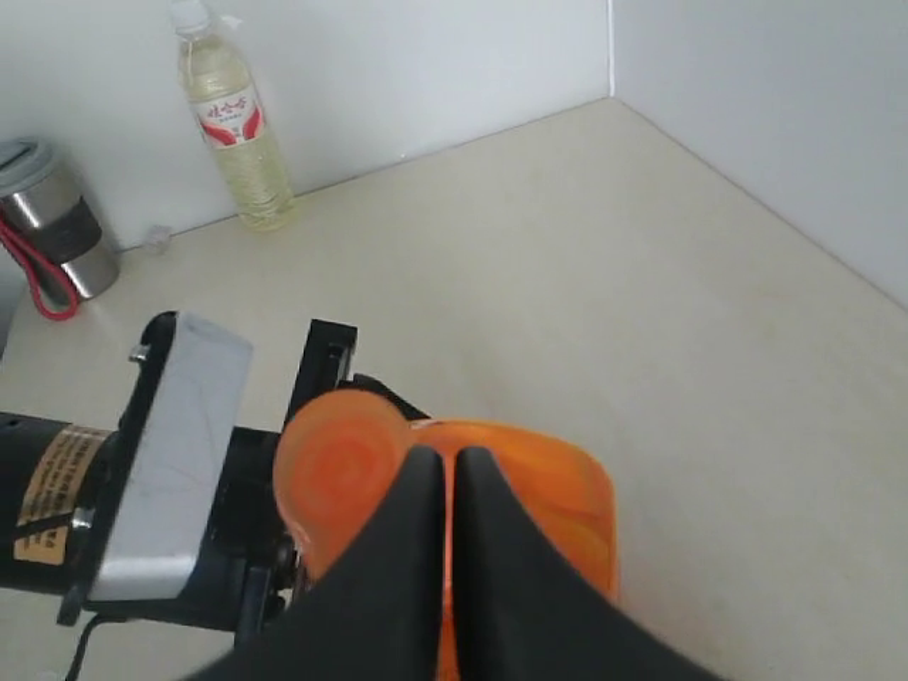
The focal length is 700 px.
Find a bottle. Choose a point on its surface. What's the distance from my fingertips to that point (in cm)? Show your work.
Where the fingertips would meet: at (449, 500), depth ≈ 12.0 cm
Bottle: at (216, 78), depth ≈ 65.0 cm
Forward = object depth − fingertip depth = 65.0 − 12.0 = 53.0 cm
Right of the fingertips ≈ -21.7 cm
Down from the fingertips ≈ -24.9 cm
Straight-line distance = √(forward² + right² + down²) = √(53.0² + (-21.7)² + (-24.9)²) = 62.4 cm
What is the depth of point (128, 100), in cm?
67.7
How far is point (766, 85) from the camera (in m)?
0.590
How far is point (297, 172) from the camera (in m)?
0.785
